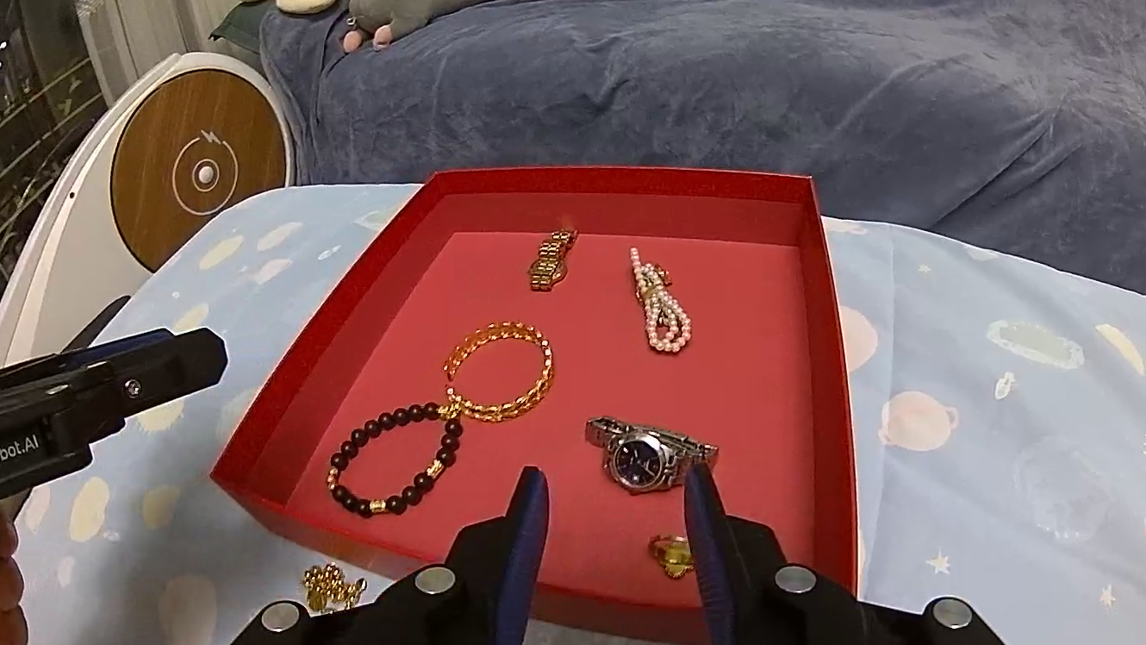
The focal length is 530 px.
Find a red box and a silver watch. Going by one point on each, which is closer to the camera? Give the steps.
Red box: at (759, 382), depth ≈ 23.9 cm
Silver watch: at (649, 460), depth ≈ 20.1 cm
Compare the depths: 20.1 < 23.9
Closer to the camera: silver watch
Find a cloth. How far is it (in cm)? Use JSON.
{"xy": [1061, 370], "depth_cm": 21.2}
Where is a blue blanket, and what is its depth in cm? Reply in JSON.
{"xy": [984, 59], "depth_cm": 59.5}
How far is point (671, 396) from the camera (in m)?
0.24
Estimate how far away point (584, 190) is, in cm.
31.4
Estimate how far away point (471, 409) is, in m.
0.24
